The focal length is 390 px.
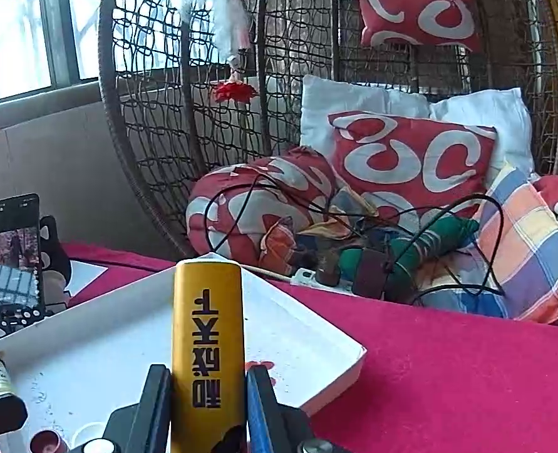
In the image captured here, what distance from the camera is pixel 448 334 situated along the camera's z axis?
388 millimetres

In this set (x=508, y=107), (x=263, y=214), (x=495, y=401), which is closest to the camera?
(x=495, y=401)

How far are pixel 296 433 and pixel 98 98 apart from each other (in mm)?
831

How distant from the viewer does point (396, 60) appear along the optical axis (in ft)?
3.077

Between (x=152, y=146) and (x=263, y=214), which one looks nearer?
(x=263, y=214)

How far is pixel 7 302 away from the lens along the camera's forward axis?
1.242ft

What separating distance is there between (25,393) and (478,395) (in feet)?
1.480

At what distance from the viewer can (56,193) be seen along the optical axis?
0.643m

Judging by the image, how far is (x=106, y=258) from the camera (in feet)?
1.846

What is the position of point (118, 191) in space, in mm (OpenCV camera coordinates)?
(-349, -84, 795)

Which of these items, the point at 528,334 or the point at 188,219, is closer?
the point at 528,334

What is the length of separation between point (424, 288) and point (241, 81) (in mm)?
484

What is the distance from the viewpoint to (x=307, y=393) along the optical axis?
1.062 ft

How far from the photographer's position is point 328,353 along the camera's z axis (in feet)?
1.164

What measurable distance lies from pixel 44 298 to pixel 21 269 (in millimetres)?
48

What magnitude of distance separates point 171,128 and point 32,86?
39.9cm

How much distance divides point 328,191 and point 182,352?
680 mm

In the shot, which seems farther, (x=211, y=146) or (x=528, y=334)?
(x=211, y=146)

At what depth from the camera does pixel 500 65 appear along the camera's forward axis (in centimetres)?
78.4

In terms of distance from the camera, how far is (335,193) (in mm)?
792

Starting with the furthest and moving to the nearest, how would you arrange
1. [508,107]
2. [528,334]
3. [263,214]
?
[508,107]
[263,214]
[528,334]

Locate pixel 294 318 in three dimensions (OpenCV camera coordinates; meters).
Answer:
(0.017, 0.094, 0.392)

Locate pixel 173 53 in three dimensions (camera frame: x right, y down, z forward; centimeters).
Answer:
(-19.5, -35.4, 70.3)
